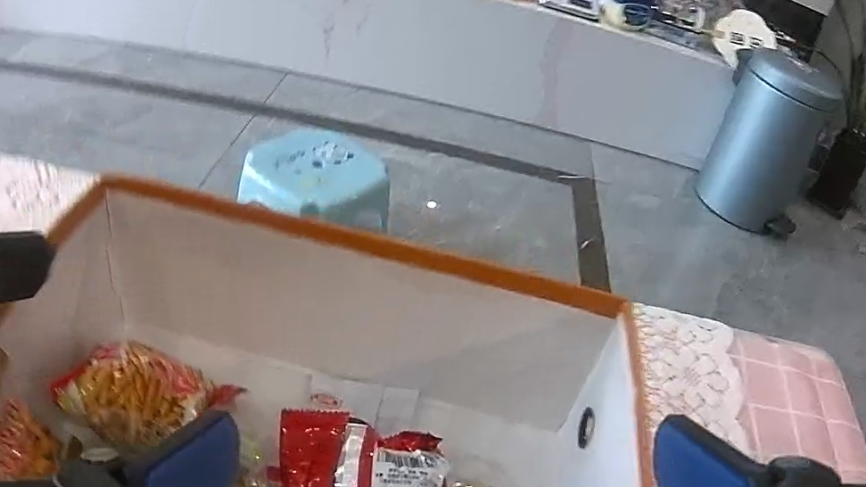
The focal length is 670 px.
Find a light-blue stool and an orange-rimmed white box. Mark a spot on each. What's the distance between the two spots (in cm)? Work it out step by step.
Light-blue stool: at (310, 173), depth ≈ 104.2 cm
Orange-rimmed white box: at (368, 303), depth ≈ 35.6 cm
Difference across the image ≈ 24.1 cm
Depth difference = 104.2 - 35.6 = 68.6 cm
Total distance = sqrt(difference across the image^2 + depth difference^2) = sqrt(24.1^2 + 68.6^2) = 72.7 cm
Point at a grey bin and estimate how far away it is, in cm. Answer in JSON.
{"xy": [767, 136], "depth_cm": 139.0}
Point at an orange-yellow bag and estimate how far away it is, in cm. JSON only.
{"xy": [136, 388], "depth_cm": 30.2}
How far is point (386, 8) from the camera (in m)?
1.52
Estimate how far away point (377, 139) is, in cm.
147.9
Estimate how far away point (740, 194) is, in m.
1.49
